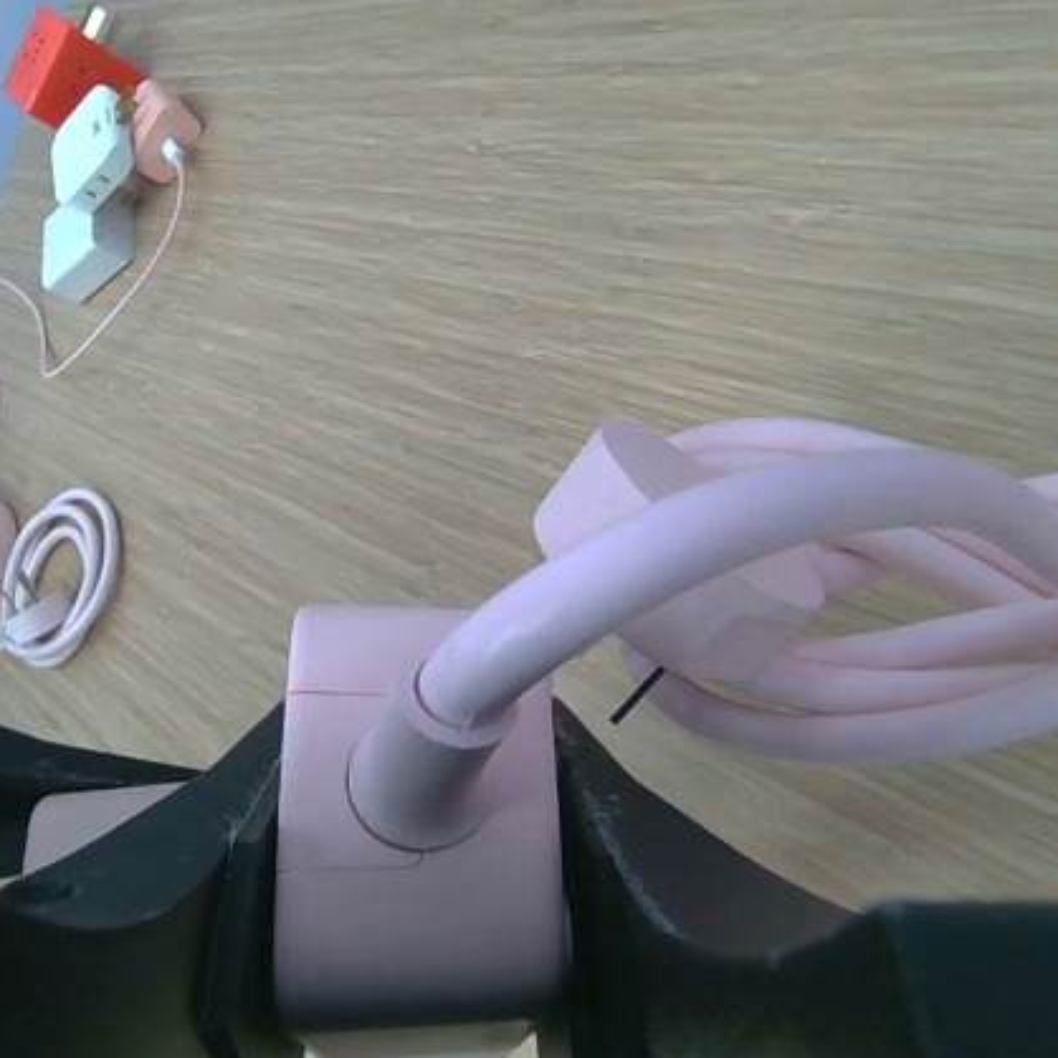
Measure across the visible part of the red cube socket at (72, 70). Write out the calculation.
True size: about 5.8 cm
Edges: (38, 120), (92, 41)
Apparent size = sqrt((92 - 38)^2 + (120 - 41)^2) = 96 px
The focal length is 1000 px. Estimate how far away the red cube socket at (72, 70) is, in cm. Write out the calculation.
Distance = focal length * true size / apparent size = 1000 * 5.8 / 96 = 60.4 cm
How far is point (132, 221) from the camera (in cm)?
59.7
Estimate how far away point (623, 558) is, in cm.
7.8
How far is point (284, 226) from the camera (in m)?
0.498
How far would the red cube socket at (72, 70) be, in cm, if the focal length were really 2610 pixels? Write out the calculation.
Distance = focal length * true size / apparent size = 2610 * 5.8 / 96 = 157.7 cm
